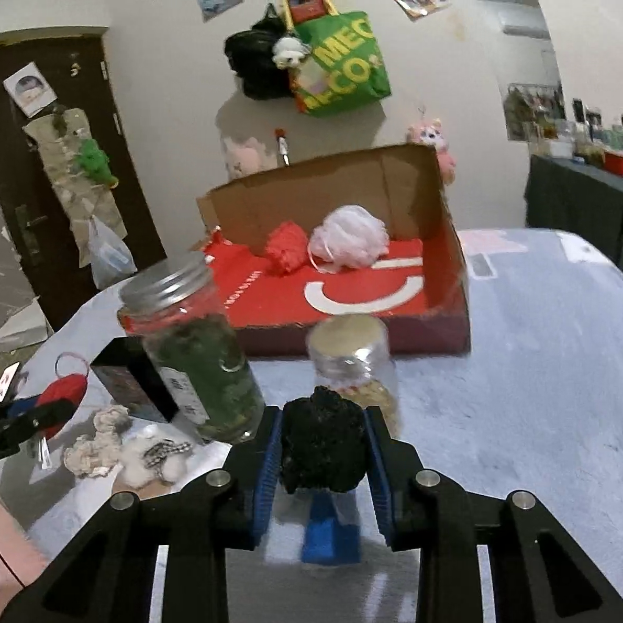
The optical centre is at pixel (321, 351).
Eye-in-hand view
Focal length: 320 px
### Give the 3D coordinates of the black fluffy ball relative to the camera origin, in centimeters, with the axis convention x right, y down, z forward.
(0.1, 3.6, 10.1)

### camera frame is x right, y down, z forward. where is the pink puff, in centimeters?
(3.9, -11.7, 37.4)

### Camera-frame coordinates of the red pom (x right, y down, z forward), in centimeters?
(-4.0, -11.5, 41.4)

